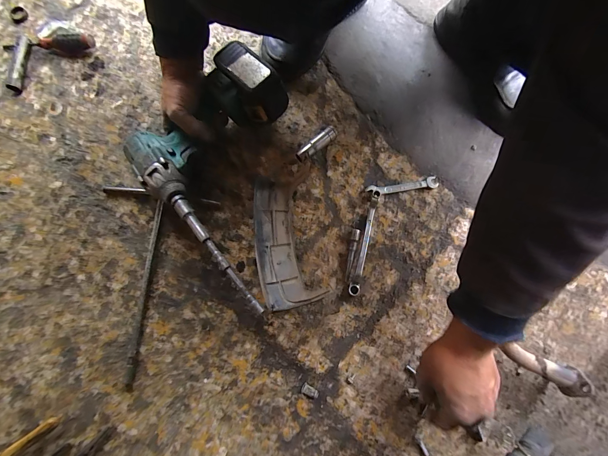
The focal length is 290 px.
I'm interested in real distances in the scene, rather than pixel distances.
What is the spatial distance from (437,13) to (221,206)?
0.55 metres

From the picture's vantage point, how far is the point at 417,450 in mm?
410

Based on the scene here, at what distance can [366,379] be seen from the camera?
425 millimetres

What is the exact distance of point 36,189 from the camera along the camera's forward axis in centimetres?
46.4

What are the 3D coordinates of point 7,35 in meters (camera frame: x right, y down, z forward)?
(-0.540, -0.350, 0.521)

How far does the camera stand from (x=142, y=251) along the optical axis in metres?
0.45

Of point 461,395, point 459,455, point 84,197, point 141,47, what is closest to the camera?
point 461,395

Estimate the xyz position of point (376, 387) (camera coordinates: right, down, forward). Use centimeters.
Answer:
(10.5, 23.1, 42.3)

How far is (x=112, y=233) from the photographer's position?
17.98 inches

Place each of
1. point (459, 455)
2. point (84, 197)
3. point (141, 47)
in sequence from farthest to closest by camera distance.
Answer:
1. point (141, 47)
2. point (84, 197)
3. point (459, 455)

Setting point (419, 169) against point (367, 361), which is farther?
point (419, 169)

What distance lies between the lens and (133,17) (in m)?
0.54

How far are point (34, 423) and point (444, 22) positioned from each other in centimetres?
90.6

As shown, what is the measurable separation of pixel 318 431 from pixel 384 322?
18.0 centimetres

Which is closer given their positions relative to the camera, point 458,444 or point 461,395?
point 461,395

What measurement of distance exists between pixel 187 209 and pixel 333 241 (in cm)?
22.0

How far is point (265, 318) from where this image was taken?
437 millimetres

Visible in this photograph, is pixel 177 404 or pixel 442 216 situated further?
pixel 442 216

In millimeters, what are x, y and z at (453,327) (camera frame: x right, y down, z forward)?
(166, 111, 328)

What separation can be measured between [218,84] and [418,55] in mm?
369

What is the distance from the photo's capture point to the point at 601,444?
0.42 m

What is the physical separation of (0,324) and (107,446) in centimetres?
24.2

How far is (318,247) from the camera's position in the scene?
459 mm
